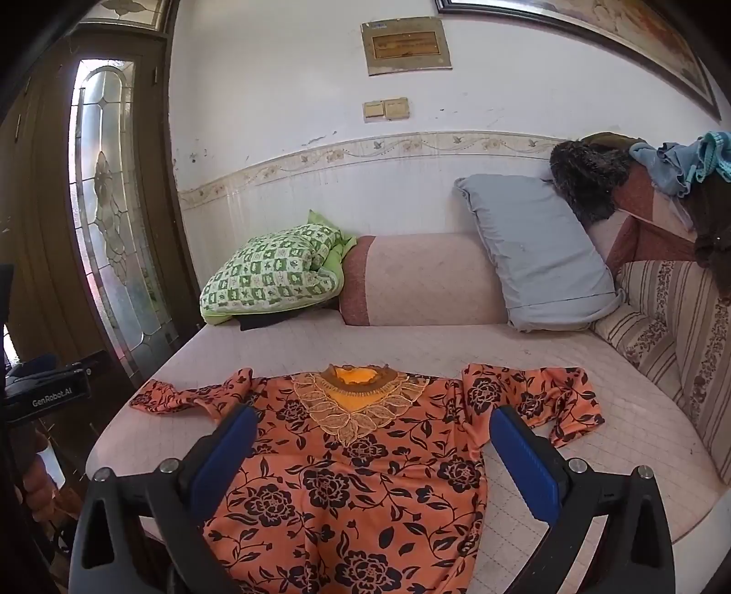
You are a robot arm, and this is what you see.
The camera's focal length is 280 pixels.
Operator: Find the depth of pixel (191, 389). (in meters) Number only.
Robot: 0.564
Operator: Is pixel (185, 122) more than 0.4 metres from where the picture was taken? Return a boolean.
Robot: True
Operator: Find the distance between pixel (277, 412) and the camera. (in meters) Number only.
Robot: 0.489
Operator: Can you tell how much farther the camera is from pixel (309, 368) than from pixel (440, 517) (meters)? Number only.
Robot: 0.367
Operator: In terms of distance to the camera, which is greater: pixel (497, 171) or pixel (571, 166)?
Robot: pixel (497, 171)
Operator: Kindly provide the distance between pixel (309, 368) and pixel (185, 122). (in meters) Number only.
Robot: 1.333
